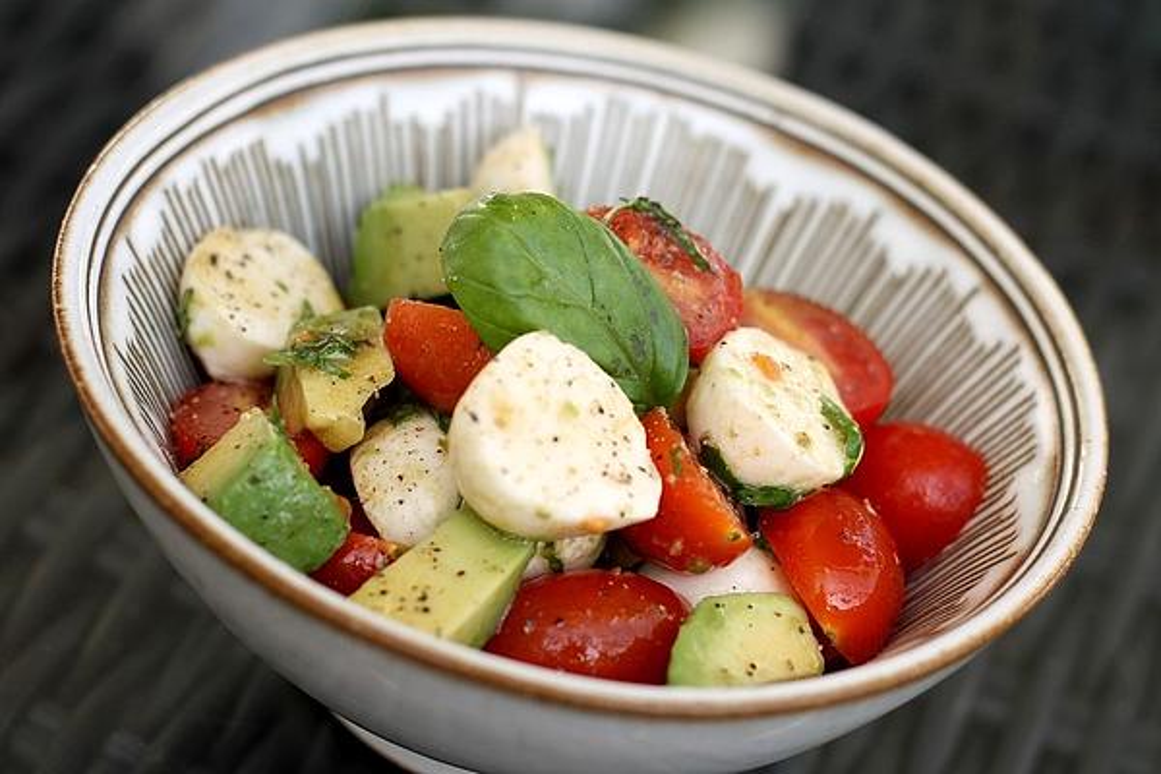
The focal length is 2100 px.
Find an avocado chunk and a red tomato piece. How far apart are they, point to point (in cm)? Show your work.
Avocado chunk: pixel (451, 581), depth ≈ 28.6 cm
Red tomato piece: pixel (593, 625), depth ≈ 29.5 cm
Offset in the image plane ≈ 2.1 cm
Depth offset = 29.5 − 28.6 = 0.9 cm
Total distance = √(offset in the image plane² + depth offset²) = √(2.1² + 0.9²) = 2.3 cm
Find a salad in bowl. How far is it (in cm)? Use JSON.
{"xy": [565, 436], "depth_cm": 29.3}
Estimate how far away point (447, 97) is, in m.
0.38
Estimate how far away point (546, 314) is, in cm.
30.2
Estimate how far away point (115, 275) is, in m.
0.31
